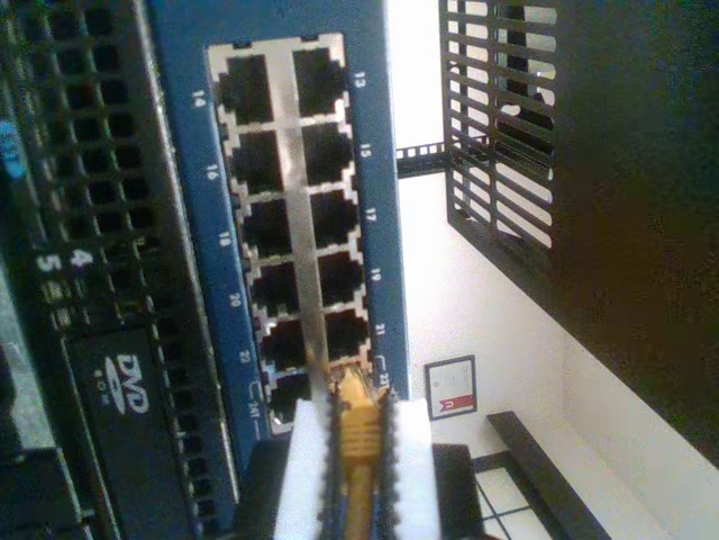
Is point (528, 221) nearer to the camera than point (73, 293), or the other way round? When point (73, 293) and point (528, 221) are compared by distance to the camera, the closer is point (73, 293).
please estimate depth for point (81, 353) The distance from the camera to point (81, 353) is 129 mm.
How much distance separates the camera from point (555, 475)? The z-distance from the camera to point (555, 475) is 2922 mm.
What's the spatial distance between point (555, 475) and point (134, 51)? The estimated distance from point (134, 51) to point (555, 475) is 3070 mm.
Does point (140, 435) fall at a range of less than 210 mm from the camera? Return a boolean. true
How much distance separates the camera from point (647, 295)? Along the camera's viewing axis, point (647, 295) is 318 mm out.
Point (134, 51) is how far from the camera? Point (134, 51) is at a depth of 113 mm.
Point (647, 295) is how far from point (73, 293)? The distance from point (73, 293) to point (647, 295) is 266 mm.
